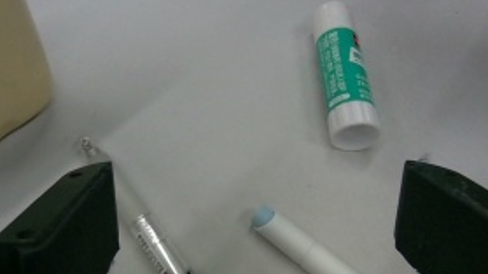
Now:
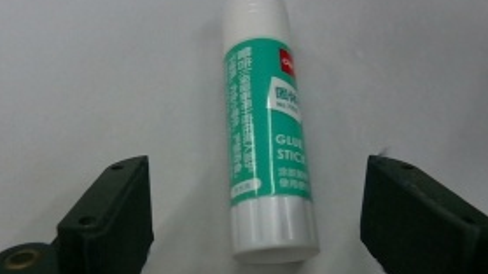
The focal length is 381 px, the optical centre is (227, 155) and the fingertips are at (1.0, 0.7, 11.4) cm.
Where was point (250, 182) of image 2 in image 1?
[343, 95]
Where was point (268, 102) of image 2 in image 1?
[350, 58]
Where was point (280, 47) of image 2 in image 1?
[353, 34]
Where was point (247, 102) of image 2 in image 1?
[337, 58]
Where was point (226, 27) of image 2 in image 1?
[316, 23]
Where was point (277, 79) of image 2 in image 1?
[353, 48]
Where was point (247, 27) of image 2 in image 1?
[331, 22]
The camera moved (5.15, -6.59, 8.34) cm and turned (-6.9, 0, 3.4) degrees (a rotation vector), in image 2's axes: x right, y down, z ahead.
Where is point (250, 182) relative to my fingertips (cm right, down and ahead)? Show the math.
Match in image 1: (343, 95)
Lens distortion: small
With the camera's turn undone = (343, 95) rotated by (6.9, 0, -3.4) degrees = (341, 40)
Disparity in y = 40 − 182 = -142 px
Pixels from centre = 40 − 155 = -115 px
Depth = (focal length × move down − pixels from centre × move ahead) / disparity = (381 × (-6.59) − (-115) × 8.34) / (-142) = (-2510.79 − (-959.1)) / (-142) = -1551.69 / (-142) = 10.9 cm
Right of the camera = (x − centre x) × depth / focal length = (250 − 227) × 10.9 / 381 = 0.7 cm
Down from the camera = (y − centre y) × depth / focal length = (182 − 155) × 10.9 / 381 = 0.8 cm
From the fingertips = (right, down, depth) − fingertips = (0.7, 0.8, 10.9) − (1.0, 0.7, 11.4) = (-0.3, 0.1, -0.5) cm
Is that point where the fingertips would close? yes
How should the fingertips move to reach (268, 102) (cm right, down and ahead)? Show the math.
Match in image 1: (350, 58)
Lens distortion: small
With the camera's turn undone = (350, 58) rotated by (6.9, 0, -3.4) degrees = (347, 0)
Disparity in y = 0 − 102 = -102 px
Pixels from centre = 0 − 155 = -155 px
Depth = (focal length × move down − pixels from centre × move ahead) / disparity = (381 × (-6.59) − (-155) × 8.34) / (-102) = (-2510.79 − (-1292.7)) / (-102) = -1218.09 / (-102) = 11.9 cm
Right of the camera = (x − centre x) × depth / focal length = (268 − 227) × 11.9 / 381 = 1.3 cm
Down from the camera = (y − centre y) × depth / focal length = (102 − 155) × 11.9 / 381 = -1.7 cm
From the fingertips = (right, down, depth) − fingertips = (1.3, -1.7, 11.9) − (1.0, 0.7, 11.4) = (0.3, -2.4, 0.5) cm
Is that point where the fingertips would close? no
